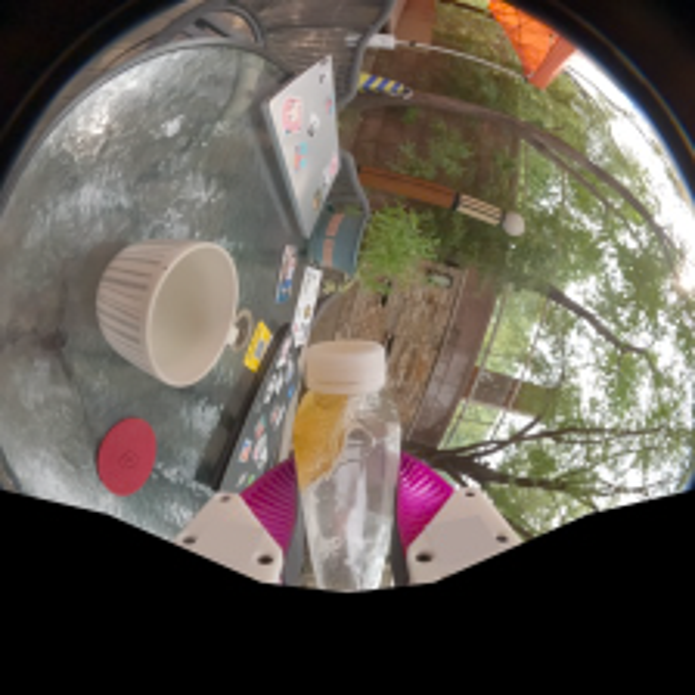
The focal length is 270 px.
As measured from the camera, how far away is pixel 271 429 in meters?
0.61

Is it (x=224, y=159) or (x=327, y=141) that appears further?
(x=327, y=141)

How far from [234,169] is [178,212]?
94 millimetres

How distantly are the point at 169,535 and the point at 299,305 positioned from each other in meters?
0.57

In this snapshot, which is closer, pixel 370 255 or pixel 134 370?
pixel 134 370

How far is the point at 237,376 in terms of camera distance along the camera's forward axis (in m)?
0.43

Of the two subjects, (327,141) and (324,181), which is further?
(324,181)

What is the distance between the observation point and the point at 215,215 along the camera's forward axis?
25.0 centimetres

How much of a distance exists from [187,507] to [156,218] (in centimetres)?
42.0

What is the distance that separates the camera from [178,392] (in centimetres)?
27.9

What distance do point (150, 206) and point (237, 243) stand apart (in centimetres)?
16.3

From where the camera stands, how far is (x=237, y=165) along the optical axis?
0.795 ft

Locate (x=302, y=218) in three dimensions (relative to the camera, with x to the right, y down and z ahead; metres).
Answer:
(-0.083, -0.227, 0.441)

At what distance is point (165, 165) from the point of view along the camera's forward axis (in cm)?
14.7

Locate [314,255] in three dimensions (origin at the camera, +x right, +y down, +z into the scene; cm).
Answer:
(-7.7, -20.1, 58.1)

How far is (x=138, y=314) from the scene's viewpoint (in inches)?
4.61

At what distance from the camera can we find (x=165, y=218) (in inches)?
7.12
